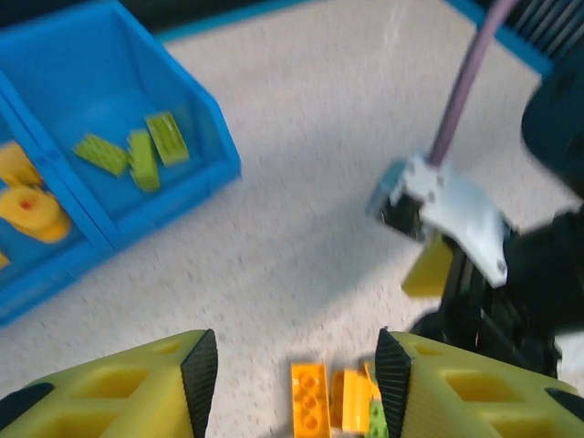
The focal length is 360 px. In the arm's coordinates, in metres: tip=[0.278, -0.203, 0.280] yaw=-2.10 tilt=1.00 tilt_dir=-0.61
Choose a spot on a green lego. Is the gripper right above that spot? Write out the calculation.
Green lego: pixel (169, 141)
Going straight down, the gripper lands at: (261, 400)
Error right in the image ≈ -0.126 m
Error up in the image ≈ 0.271 m
Image right, in the arm's axes = (cos(yaw), sin(yaw)) = (cos(-2.10), sin(-2.10)) = (-0.505, -0.863)
Image up, in the arm's axes = (-sin(yaw), cos(yaw)) = (0.863, -0.505)
Move = error right × image right + error up × image up = -0.126 × (-0.505, -0.863) + 0.271 × (0.863, -0.505) = (0.298, -0.028) m
Target = tip + move = (0.278, -0.203) + (0.298, -0.028) = (0.576, -0.231) m
Length of the move = √(0.298² + (-0.028)²) = 0.299 m
Lined up (within 0.02 m)? 0.299 ≥ 0.02, so no
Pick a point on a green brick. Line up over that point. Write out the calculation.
Green brick: pixel (106, 155)
Going straight down, the gripper lands at: (261, 400)
Error right in the image ≈ -0.198 m
Error up in the image ≈ 0.253 m
Image right, in the arm's axes = (cos(yaw), sin(yaw)) = (cos(-2.10), sin(-2.10)) = (-0.505, -0.863)
Image up, in the arm's axes = (-sin(yaw), cos(yaw)) = (0.863, -0.505)
Move = error right × image right + error up × image up = -0.198 × (-0.505, -0.863) + 0.253 × (0.863, -0.505) = (0.318, 0.043) m
Target = tip + move = (0.278, -0.203) + (0.318, 0.043) = (0.596, -0.160) m
Length of the move = √(0.318² + 0.043²) = 0.321 m
Already lined up (within 0.02 m)? 0.321 ≥ 0.02, so no
